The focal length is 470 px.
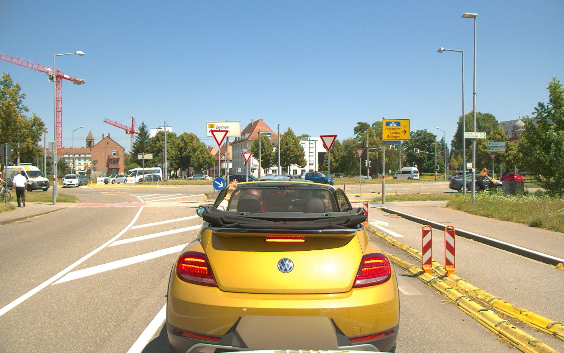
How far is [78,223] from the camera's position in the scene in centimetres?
1660

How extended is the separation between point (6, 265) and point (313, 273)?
7472 millimetres

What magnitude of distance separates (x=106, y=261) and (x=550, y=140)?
73.3ft

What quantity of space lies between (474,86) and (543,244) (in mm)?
12346

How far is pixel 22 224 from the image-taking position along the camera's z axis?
16.9 metres

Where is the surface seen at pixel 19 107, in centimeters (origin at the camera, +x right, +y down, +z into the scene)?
(-2047, -480, 3631)

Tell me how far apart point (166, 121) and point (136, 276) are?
65401mm

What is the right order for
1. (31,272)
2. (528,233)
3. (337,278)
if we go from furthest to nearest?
(528,233) → (31,272) → (337,278)

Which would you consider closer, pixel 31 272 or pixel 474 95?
pixel 31 272

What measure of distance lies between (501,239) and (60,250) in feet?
32.4

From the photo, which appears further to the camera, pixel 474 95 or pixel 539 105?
pixel 539 105

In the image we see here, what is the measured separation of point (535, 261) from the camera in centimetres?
877

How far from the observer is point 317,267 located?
3.30m

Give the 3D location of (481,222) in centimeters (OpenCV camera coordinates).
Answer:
(588, 140, 1434)

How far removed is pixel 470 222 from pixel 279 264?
499 inches

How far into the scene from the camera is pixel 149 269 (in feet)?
25.3

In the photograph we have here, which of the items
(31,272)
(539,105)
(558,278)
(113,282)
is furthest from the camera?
(539,105)

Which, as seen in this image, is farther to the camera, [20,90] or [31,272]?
[20,90]

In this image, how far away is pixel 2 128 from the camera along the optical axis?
114 feet

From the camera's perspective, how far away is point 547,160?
76.4ft

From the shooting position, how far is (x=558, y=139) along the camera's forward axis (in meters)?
23.3

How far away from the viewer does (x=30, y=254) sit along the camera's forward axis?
9702mm

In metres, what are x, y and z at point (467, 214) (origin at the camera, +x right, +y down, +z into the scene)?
(6.43, 1.40, 16.85)
